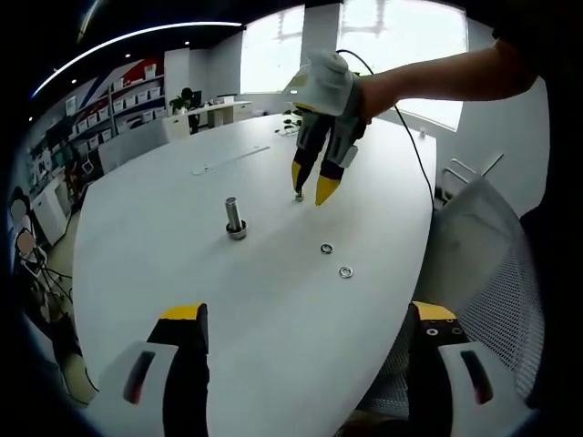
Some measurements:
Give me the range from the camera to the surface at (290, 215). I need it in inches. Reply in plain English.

The z-distance from the camera to the surface at (290, 215) is 13.9 in.

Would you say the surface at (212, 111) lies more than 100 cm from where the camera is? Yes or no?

yes

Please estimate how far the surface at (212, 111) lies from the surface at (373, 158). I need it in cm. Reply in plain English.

From the surface at (212, 111) to the surface at (373, 158) it is 276.0 cm.

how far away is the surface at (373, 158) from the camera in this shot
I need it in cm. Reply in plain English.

The camera is separated from the surface at (373, 158) by 63.5 cm.

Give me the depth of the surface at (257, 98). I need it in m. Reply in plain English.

The surface at (257, 98) sits 2.979 m from the camera.

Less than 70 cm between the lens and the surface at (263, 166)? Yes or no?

yes

